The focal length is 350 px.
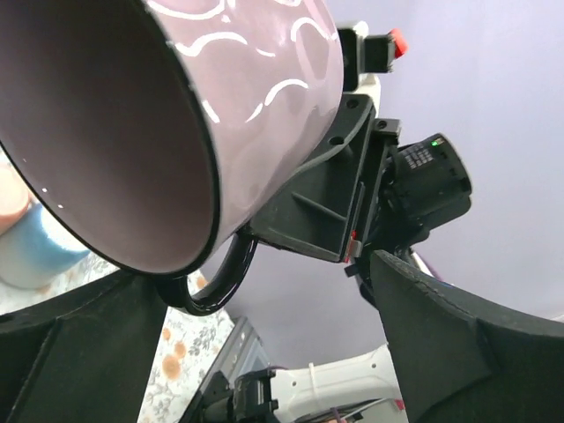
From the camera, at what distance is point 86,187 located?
0.396ft

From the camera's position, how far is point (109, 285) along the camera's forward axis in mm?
97

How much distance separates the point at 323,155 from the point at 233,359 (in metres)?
0.657

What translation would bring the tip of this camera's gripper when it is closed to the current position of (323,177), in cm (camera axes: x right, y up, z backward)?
(2.9, 3.9, -5.1)

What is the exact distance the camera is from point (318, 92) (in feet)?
0.335

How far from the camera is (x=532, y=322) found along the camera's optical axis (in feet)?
0.235

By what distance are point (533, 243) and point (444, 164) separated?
57.5 cm

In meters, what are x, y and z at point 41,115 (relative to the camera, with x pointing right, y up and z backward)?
(-0.078, 0.033, -0.114)

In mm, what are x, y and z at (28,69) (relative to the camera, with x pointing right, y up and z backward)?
(-78, 46, -108)

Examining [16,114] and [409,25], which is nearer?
[16,114]

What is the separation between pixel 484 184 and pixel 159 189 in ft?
2.288

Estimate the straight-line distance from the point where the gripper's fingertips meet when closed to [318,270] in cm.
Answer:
64.9

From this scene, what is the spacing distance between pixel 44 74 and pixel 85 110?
0.016 meters

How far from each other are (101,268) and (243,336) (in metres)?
0.387

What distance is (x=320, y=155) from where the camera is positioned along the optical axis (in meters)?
0.176

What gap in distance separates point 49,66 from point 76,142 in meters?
0.025

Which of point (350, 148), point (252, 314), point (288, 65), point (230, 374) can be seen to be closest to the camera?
point (288, 65)

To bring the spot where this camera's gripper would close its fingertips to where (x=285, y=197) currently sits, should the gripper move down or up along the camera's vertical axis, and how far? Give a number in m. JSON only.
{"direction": "up", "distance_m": 0.026}

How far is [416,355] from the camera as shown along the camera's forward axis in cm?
10.0

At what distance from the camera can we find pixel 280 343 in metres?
0.855

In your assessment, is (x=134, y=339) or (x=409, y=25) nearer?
(x=134, y=339)

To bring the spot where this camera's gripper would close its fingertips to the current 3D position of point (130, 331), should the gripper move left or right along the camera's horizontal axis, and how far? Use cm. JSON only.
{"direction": "left", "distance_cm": 4.2}

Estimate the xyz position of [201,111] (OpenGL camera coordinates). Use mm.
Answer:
(-13, 18, -62)

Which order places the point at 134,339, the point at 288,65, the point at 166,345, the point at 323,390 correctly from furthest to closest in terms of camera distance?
the point at 166,345
the point at 323,390
the point at 134,339
the point at 288,65

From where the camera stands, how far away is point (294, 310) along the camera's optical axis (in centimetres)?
82.4

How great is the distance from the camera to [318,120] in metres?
0.106

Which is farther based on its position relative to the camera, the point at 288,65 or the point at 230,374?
the point at 230,374
